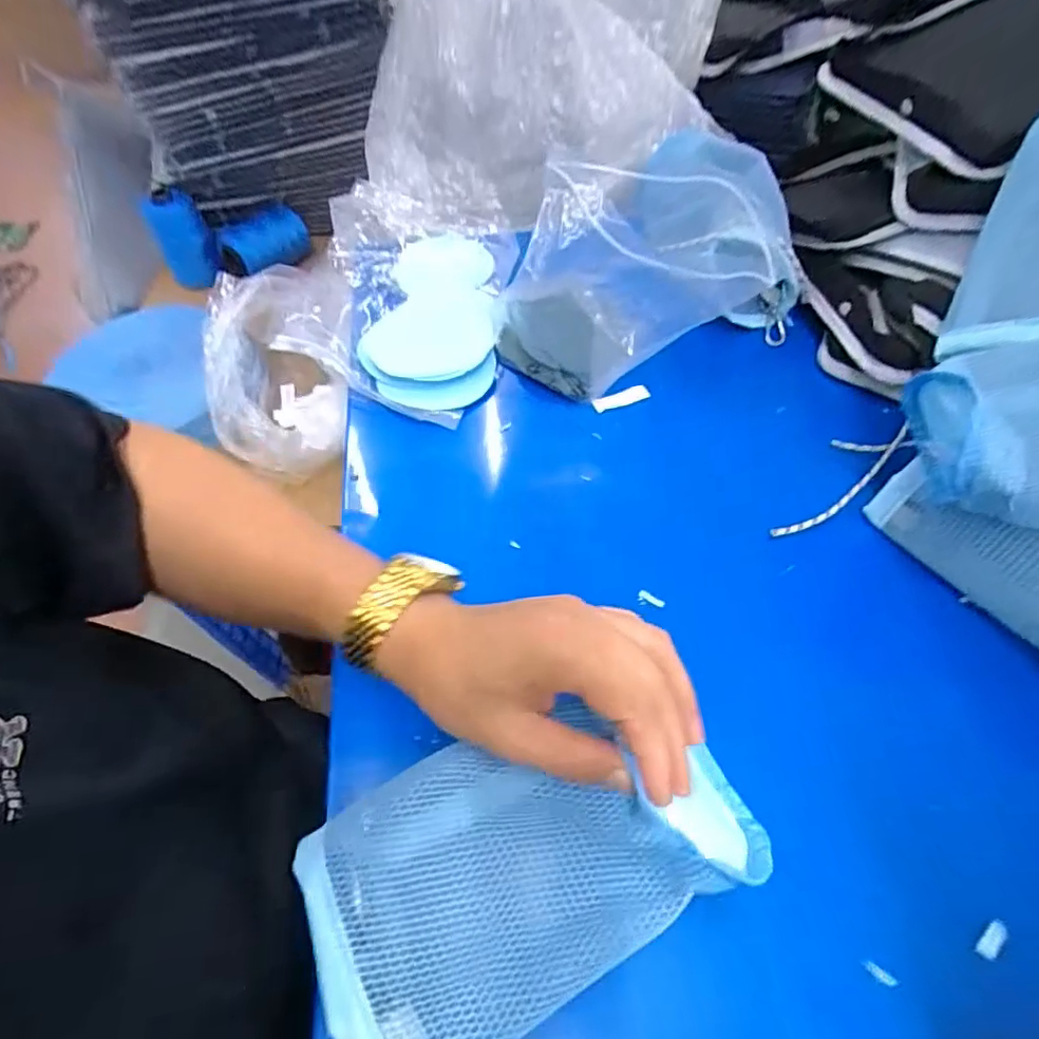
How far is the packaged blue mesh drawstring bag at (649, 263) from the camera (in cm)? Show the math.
Opposite edges: (504, 294), (798, 294)
Physical size ≈ 23.9 cm
Apparent size = 798 - 504 = 294 px
Focal length ≈ 600 px
Depth = focal length * physical size / apparent size = 600 * 23.9 / 294 = 48.8 cm
